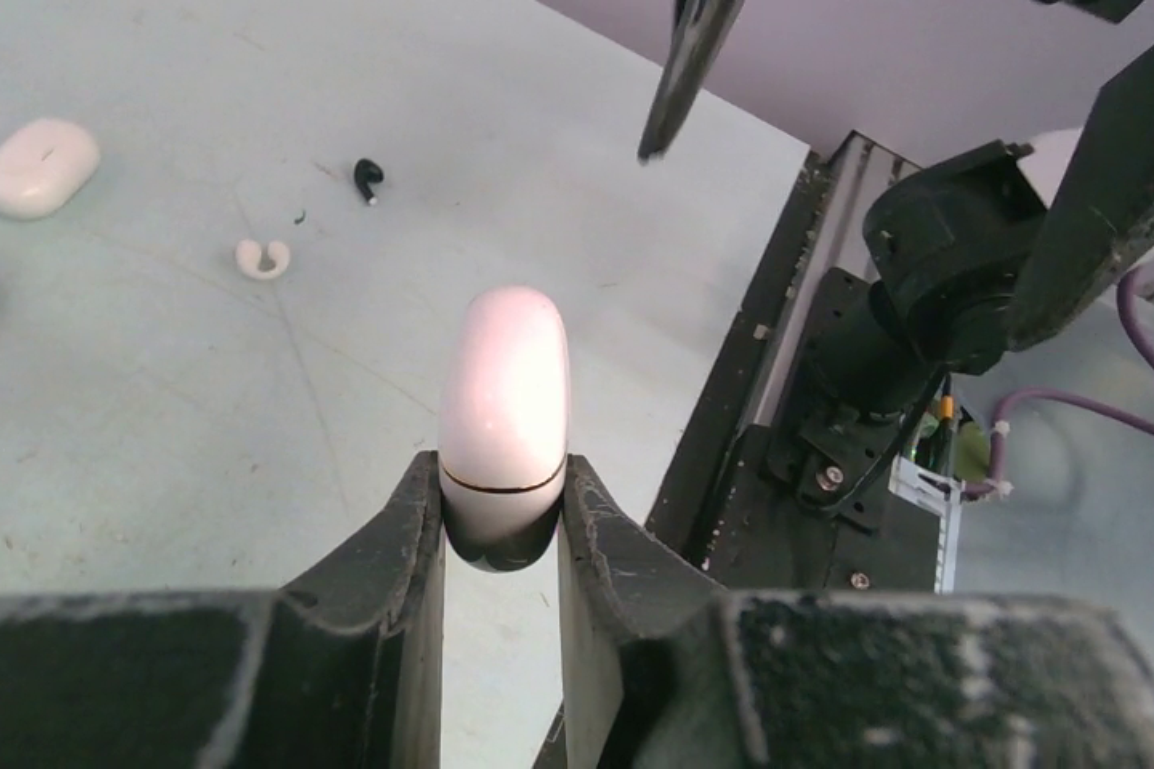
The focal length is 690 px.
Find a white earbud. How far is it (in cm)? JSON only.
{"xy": [246, 249], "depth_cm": 36.2}
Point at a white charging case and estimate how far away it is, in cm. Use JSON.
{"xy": [34, 172], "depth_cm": 34.2}
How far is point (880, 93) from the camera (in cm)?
59.3
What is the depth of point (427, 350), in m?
0.368
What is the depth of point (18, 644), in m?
0.033
